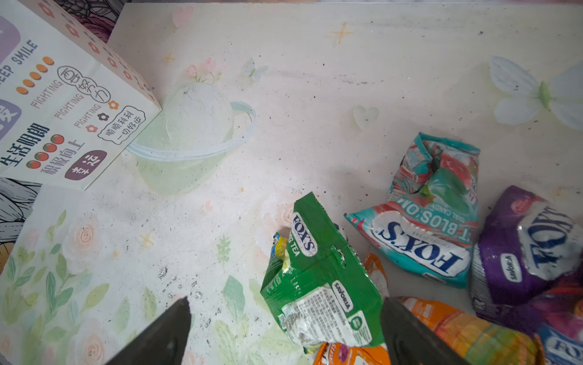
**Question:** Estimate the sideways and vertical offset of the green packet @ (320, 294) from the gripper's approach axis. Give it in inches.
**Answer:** Aligning the claw with the green packet @ (320, 294) in gripper coordinates takes 1.1 in right and 1.9 in down.

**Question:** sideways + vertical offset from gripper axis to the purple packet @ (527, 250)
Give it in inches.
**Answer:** It's 7.9 in right and 1.1 in down in the gripper's frame.

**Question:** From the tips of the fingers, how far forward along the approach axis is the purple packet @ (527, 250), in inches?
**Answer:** Approximately 2.6 in.

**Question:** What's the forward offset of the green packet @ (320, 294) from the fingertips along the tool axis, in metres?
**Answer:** The green packet @ (320, 294): 0.047 m.

